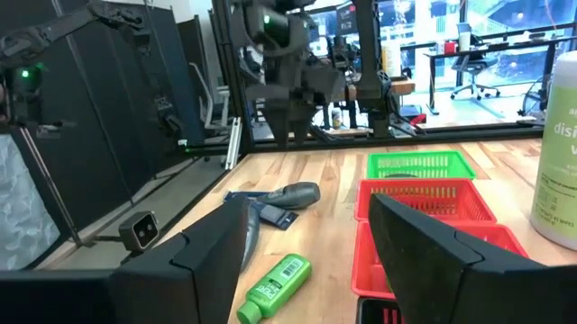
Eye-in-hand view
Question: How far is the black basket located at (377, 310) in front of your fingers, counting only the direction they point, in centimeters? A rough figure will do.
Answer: 9 cm from the fingertips.

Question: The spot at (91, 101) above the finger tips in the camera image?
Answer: Yes.

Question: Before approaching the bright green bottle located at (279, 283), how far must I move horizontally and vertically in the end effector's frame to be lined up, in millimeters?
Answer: The gripper should go 18 mm left and 181 mm down.

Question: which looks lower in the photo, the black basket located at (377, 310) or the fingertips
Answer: In the photo, the black basket located at (377, 310) appears lower than the fingertips.

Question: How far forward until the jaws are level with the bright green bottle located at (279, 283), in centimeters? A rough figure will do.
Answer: Around 16 cm to go.

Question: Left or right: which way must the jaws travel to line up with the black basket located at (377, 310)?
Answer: Pretty sure it's right.

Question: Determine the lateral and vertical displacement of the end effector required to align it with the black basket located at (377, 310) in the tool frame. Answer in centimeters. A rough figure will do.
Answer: To center the black basket located at (377, 310) on the tool axis, the gripper moves 6 cm right and 15 cm down.

